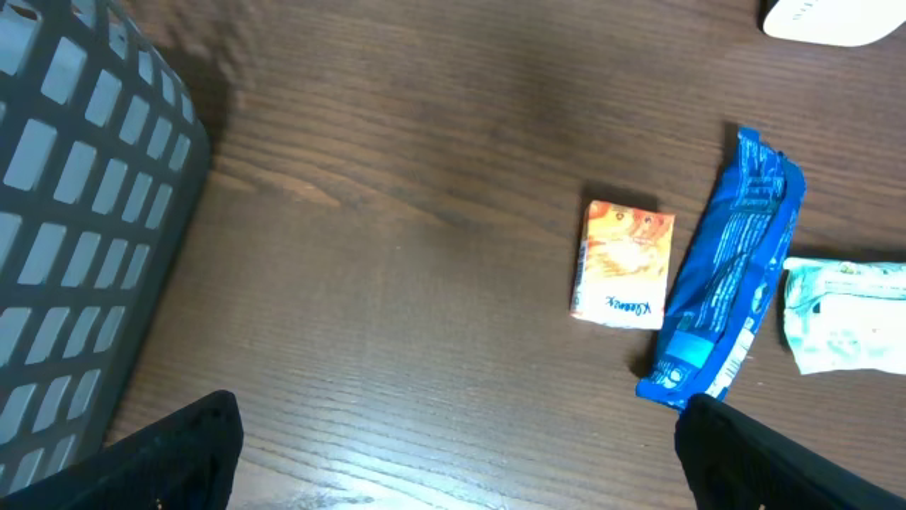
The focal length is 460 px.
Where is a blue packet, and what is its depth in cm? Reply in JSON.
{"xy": [728, 278], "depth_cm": 28.5}
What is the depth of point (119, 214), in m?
0.23
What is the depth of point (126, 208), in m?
0.24
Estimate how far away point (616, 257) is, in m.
0.29
